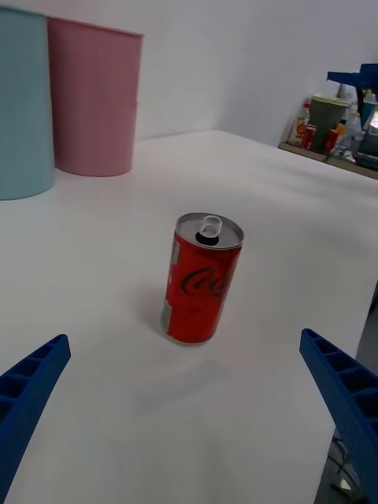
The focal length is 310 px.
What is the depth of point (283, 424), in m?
0.217
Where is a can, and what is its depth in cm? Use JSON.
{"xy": [200, 279], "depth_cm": 22.6}
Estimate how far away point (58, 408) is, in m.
0.200
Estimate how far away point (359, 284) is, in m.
0.391
